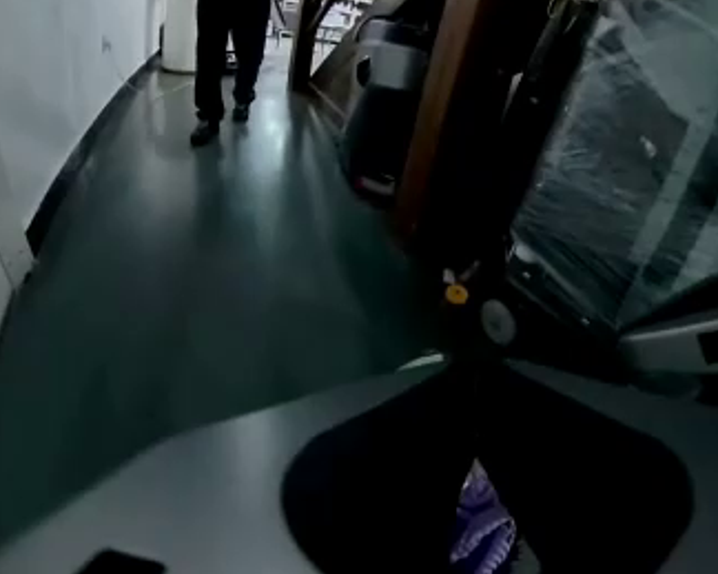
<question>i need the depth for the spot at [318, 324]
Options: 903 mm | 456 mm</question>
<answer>903 mm</answer>
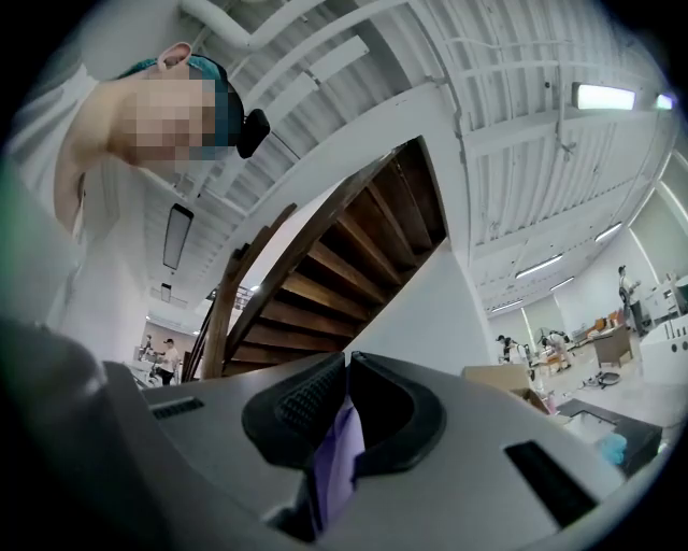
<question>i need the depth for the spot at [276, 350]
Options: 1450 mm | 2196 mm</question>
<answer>1450 mm</answer>
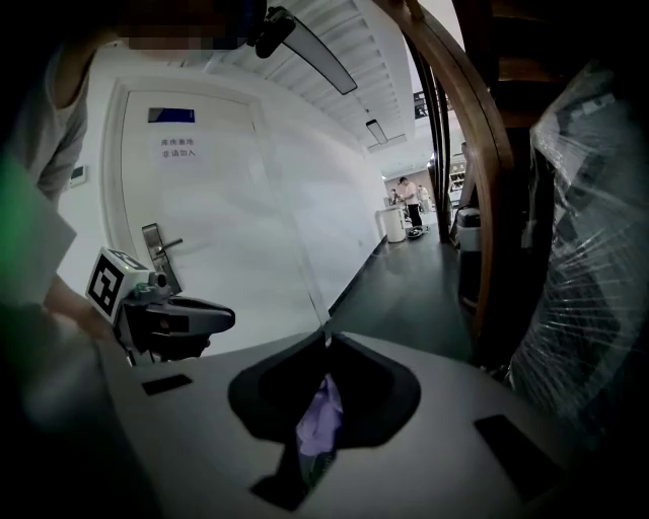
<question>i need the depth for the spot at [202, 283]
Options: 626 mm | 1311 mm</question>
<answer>626 mm</answer>
